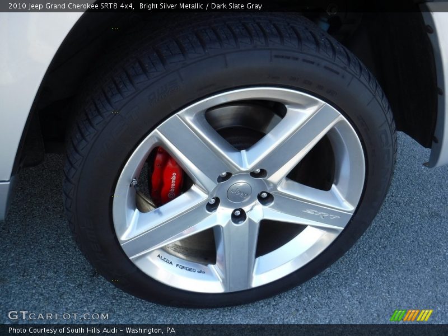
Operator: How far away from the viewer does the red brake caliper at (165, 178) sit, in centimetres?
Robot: approximately 147.2 centimetres
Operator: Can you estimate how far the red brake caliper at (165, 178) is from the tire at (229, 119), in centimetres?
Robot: approximately 18.6 centimetres
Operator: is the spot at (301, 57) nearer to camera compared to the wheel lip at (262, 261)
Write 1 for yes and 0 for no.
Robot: 1
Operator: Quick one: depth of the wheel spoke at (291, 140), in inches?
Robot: approximately 54.7 inches
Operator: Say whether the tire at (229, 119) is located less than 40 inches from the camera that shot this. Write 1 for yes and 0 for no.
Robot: 0
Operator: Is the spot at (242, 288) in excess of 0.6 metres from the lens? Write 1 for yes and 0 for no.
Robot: 1
